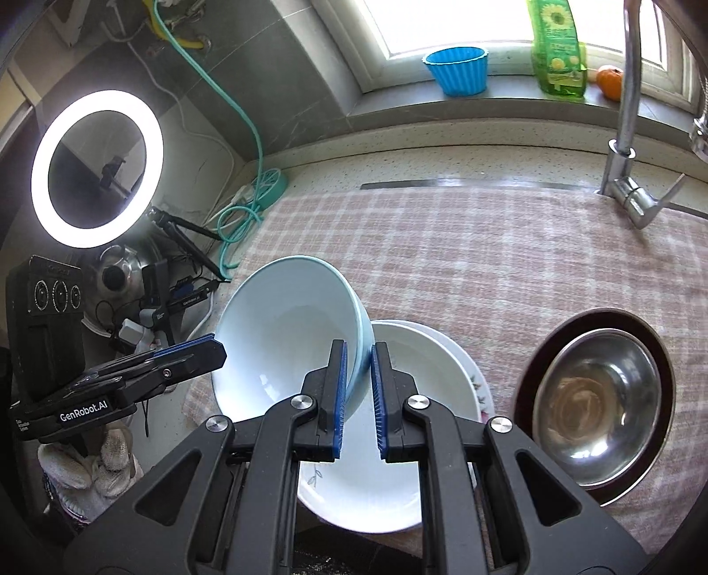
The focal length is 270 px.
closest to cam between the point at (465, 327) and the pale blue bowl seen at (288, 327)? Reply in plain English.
I'd say the pale blue bowl seen at (288, 327).

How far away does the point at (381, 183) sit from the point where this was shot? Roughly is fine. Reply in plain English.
It's about 442 millimetres away.

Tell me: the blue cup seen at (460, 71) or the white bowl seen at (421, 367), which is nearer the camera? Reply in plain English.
The white bowl, it seems.

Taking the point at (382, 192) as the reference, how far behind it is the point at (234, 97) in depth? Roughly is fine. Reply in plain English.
Around 69 millimetres deeper.

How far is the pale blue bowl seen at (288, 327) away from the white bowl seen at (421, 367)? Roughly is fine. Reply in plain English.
About 110 millimetres apart.

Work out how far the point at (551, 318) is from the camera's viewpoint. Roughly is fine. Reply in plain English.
About 207 millimetres from the camera.

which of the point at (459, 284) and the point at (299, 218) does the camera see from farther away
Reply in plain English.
The point at (299, 218).

